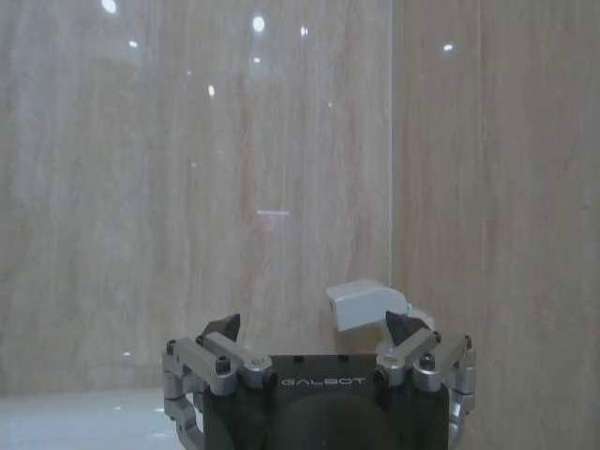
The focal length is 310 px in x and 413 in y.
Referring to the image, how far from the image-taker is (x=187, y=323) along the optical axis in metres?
0.477

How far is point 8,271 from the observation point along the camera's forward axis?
1.478 feet

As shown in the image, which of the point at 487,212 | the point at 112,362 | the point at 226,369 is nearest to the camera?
the point at 226,369

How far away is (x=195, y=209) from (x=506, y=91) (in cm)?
44.1

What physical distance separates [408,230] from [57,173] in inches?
22.96

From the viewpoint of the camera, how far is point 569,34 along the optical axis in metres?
0.266

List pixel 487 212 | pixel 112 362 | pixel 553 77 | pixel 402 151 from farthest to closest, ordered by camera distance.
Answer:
1. pixel 402 151
2. pixel 112 362
3. pixel 487 212
4. pixel 553 77

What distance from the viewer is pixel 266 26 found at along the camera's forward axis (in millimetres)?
545

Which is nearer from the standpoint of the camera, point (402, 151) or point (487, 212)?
point (487, 212)

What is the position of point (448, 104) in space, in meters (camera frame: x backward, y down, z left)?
(-0.439, -0.144, -0.210)

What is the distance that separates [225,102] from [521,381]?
50.2cm

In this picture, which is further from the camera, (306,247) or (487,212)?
(306,247)

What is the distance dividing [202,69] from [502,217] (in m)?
0.481

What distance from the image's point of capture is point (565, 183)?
0.874 ft

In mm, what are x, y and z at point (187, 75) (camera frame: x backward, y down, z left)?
(-519, -207, 199)

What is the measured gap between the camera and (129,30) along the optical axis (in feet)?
1.685

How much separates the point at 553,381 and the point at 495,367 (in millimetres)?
71

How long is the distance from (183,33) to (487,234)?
1.738 ft

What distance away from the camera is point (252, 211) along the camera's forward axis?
50.7cm

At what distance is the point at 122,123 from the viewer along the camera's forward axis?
0.496 m

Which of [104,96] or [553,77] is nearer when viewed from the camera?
[553,77]

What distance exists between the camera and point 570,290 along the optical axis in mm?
261

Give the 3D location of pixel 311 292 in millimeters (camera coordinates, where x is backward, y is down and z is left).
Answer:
(-504, 69, -13)
